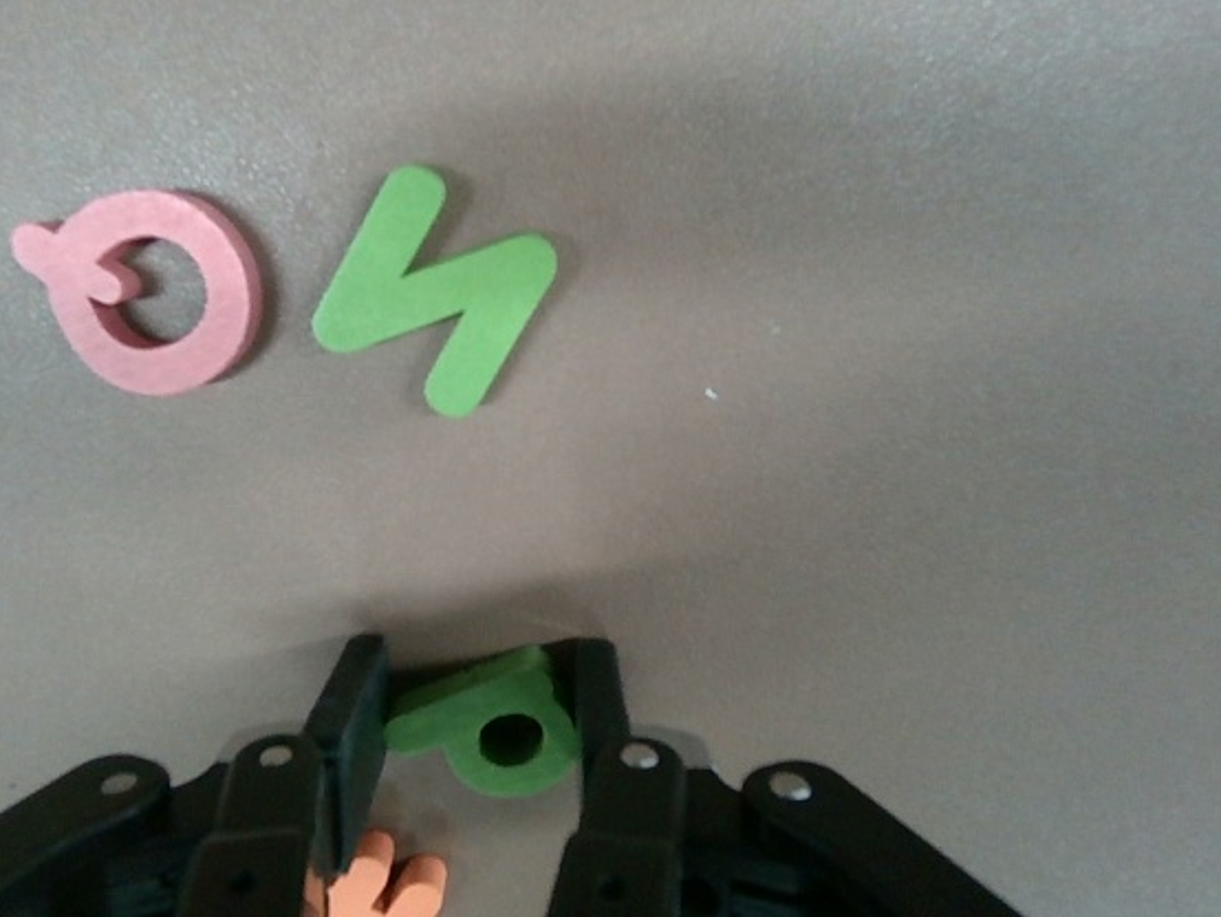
What's the camera's distance to the zigzag green letter at <375, 300>? Round it.
Answer:
5in
Say the depth of the pink letter at <76, 254>. Round it.
Answer:
5in
0.74in wide hole, the pink letter at <76, 254> pass or not
Answer:
no
